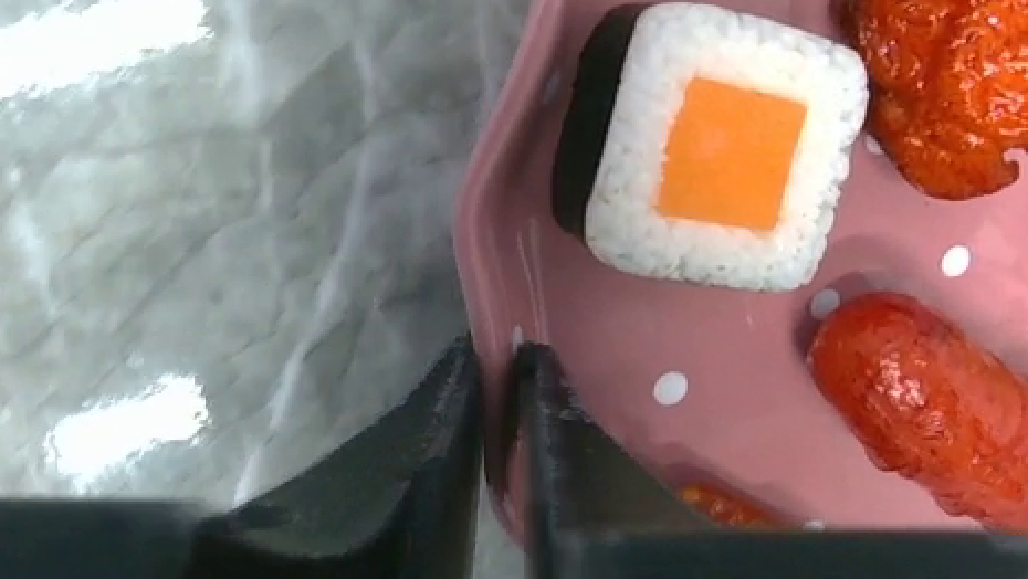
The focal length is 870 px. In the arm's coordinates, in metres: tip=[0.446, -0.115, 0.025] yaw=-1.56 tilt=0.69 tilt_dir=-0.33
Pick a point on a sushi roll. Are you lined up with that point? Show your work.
Sushi roll: pixel (710, 129)
Going straight down, the gripper lands at: (504, 360)
Gap right in the picture ≈ 0.025 m
Gap up in the picture ≈ 0.042 m
Picture right, in the arm's axes = (cos(yaw), sin(yaw)) = (cos(-1.56), sin(-1.56)) = (0.011, -1.000)
Picture up, in the arm's axes = (-sin(yaw), cos(yaw)) = (1.000, 0.011)
Move = gap right × picture right + gap up × picture up = 0.025 × (0.011, -1.000) + 0.042 × (1.000, 0.011) = (0.042, -0.025) m
Target = tip + move = (0.446, -0.115) + (0.042, -0.025) = (0.488, -0.140) m
Length of the move = √(0.042² + (-0.025)²) = 0.049 m
Lined up (within 0.02 m)? 0.049 ≥ 0.02, so no
